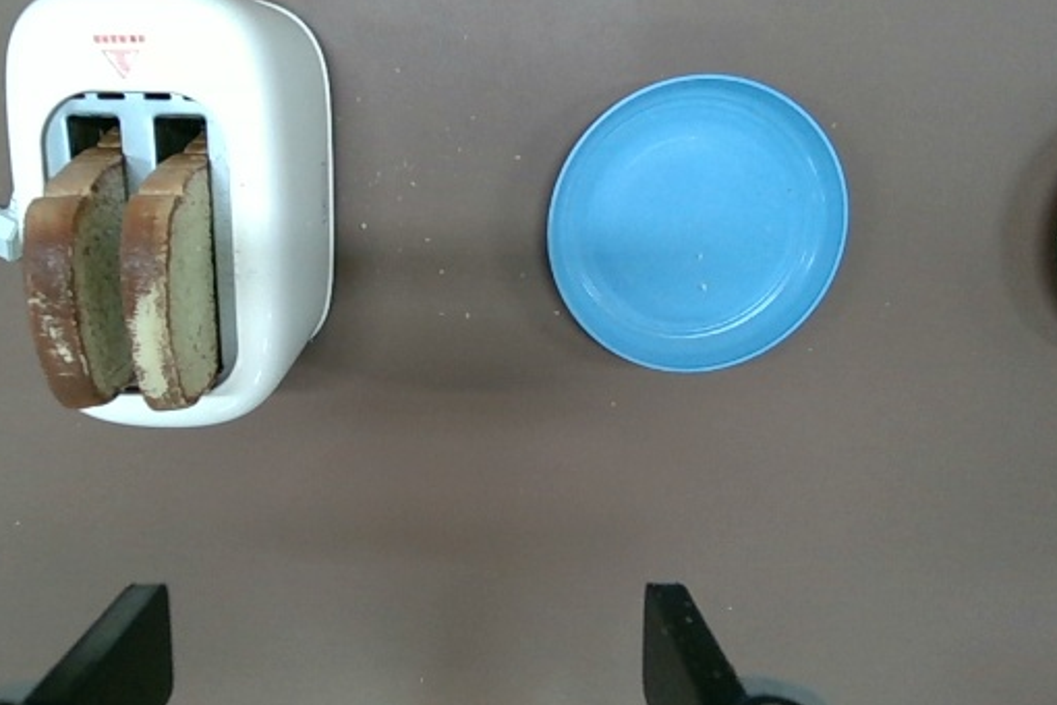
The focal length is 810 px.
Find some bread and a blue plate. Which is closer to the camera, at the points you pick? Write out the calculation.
Bread: at (73, 224), depth ≈ 33.0 cm
Blue plate: at (699, 210), depth ≈ 54.7 cm
Compare the depths: 33.0 < 54.7
Answer: bread
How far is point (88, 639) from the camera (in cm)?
12.8
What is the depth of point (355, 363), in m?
0.580
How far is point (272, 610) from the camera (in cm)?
63.4
